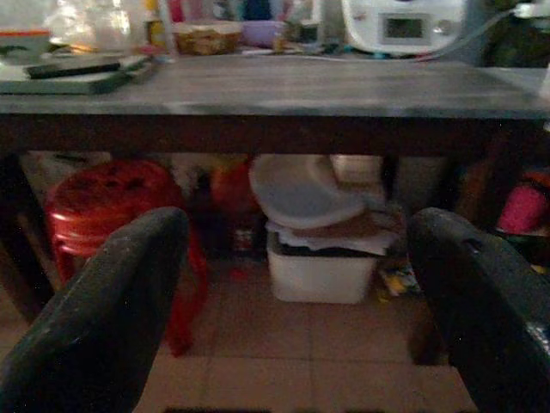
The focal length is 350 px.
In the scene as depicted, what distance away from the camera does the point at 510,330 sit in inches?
2.39

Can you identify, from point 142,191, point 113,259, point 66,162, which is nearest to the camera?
point 113,259

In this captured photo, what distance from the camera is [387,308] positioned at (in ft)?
3.422

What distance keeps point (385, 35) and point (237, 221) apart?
670 mm

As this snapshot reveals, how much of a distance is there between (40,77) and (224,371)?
2.446 feet

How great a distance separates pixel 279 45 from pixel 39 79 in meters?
0.528

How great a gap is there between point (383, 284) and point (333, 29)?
764 mm

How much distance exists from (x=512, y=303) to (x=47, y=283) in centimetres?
100.1

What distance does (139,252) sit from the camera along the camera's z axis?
7.1 cm

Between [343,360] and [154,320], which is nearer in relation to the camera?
[154,320]

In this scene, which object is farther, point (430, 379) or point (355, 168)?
point (355, 168)

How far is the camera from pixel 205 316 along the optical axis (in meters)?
1.027

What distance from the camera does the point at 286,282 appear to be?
1.010 metres

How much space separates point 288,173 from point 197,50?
45.6cm

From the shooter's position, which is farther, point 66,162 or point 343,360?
point 66,162

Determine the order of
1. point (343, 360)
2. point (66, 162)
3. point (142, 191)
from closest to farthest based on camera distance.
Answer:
point (142, 191)
point (343, 360)
point (66, 162)

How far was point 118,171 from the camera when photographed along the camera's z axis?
0.848 m

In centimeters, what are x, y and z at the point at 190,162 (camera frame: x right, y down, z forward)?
(-27.2, -13.8, 109.7)

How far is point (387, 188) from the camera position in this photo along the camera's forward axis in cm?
113.8

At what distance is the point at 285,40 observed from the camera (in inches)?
37.58

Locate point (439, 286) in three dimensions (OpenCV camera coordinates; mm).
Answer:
(39, 19, 84)

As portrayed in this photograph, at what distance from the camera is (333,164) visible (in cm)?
114.7

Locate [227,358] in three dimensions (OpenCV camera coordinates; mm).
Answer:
(-132, 395, 919)
